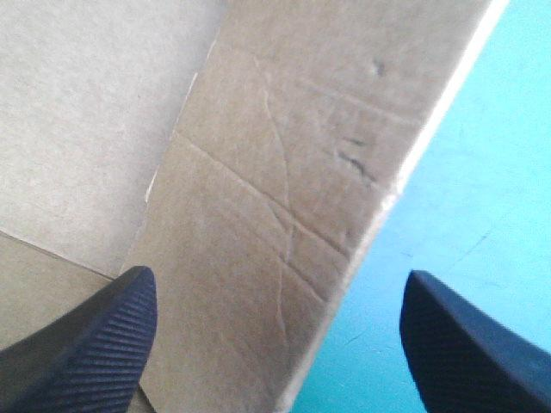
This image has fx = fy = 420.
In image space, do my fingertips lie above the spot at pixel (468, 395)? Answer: yes
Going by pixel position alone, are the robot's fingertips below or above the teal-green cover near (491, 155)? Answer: below
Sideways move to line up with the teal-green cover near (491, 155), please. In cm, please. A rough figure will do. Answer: right: 10
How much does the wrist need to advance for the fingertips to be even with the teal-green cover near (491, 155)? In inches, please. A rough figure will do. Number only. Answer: 4
